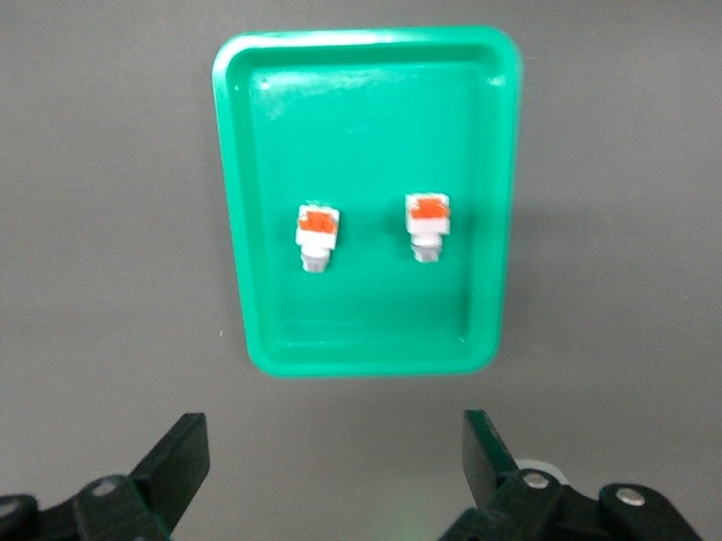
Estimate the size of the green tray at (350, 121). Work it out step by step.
Real size ≈ 33.3 cm
Edges: (366, 29), (374, 374)
Size in the image = √((374 − 366)² + (374 − 29)²) = 345 px
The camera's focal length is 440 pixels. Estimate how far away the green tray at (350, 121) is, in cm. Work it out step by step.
Depth = focal length × real size ÷ size in the image = 440 × 33.3 ÷ 345 = 42.5 cm
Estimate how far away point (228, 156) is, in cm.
39.4
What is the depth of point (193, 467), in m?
0.140
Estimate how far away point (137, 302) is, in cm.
47.4
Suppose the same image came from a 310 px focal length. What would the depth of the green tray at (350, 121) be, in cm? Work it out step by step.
Depth = focal length × real size ÷ size in the image = 310 × 33.3 ÷ 345 = 29.9 cm
